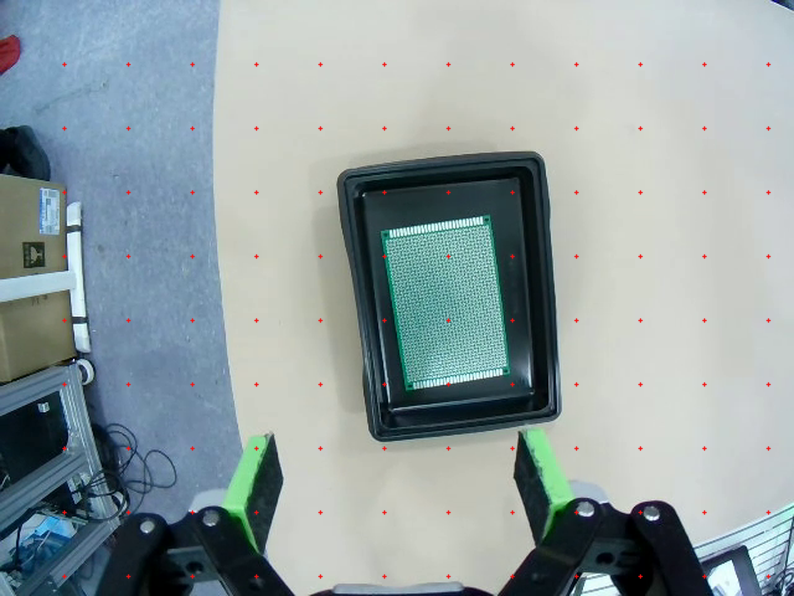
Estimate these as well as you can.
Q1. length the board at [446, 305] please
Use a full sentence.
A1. The span of the board at [446, 305] along its longest direction is 4.7 inches.

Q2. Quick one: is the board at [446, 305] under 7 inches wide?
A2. Yes

